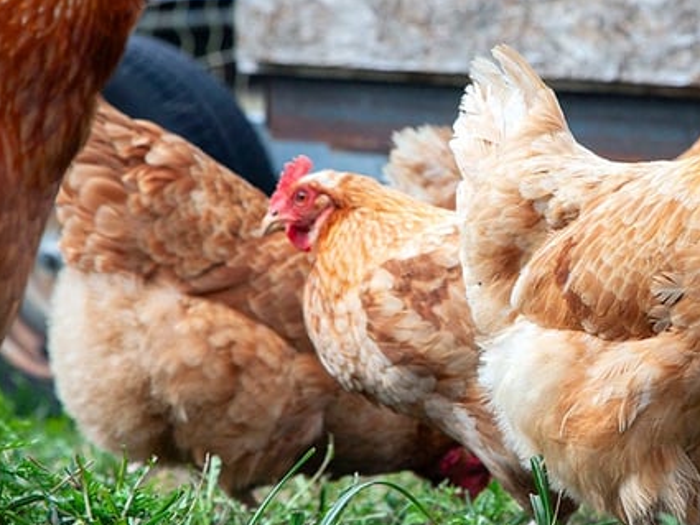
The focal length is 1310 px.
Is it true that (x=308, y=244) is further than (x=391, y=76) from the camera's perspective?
No

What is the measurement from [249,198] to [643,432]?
1.94 m

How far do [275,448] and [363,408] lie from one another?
30cm

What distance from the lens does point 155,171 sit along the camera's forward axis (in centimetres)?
416

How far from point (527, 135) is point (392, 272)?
57 centimetres

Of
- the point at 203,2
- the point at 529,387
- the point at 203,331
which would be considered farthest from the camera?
the point at 203,2

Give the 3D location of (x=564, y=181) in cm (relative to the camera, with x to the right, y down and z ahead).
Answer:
(51, -19, 310)

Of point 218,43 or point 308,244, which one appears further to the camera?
point 218,43

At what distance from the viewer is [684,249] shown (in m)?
2.63

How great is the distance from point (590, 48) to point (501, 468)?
6.00 feet

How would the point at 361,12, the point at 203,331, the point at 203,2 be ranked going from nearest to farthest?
the point at 203,331 < the point at 361,12 < the point at 203,2

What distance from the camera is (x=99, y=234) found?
414cm

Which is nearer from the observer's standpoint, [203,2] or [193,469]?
[193,469]

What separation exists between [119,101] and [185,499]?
2.36m

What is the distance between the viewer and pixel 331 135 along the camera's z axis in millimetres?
5053

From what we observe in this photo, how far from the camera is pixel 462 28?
15.5 feet

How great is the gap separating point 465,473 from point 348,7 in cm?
180

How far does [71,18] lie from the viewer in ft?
7.94

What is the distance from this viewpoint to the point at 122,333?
402 centimetres

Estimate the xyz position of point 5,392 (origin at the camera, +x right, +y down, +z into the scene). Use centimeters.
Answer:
(-150, 57, 591)

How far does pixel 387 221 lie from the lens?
3.88 metres

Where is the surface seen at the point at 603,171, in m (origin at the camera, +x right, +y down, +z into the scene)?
(0.61, -0.22, 3.10)

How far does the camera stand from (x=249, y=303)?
4108 millimetres
